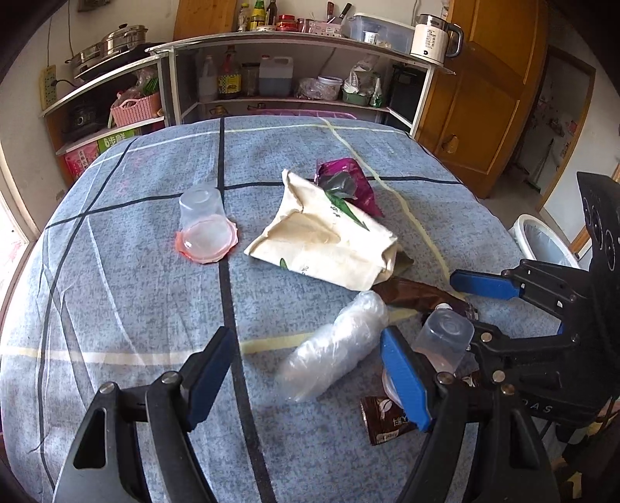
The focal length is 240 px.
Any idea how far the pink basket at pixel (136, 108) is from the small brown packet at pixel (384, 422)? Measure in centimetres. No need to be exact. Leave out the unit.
105

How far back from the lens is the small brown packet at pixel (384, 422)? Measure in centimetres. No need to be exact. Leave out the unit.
9

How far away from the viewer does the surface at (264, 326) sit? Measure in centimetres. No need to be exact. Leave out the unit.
13

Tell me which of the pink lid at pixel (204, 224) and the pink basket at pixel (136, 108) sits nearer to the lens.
pink lid

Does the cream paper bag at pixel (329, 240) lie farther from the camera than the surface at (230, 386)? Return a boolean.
True

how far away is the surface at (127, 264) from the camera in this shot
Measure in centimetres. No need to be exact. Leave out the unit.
14

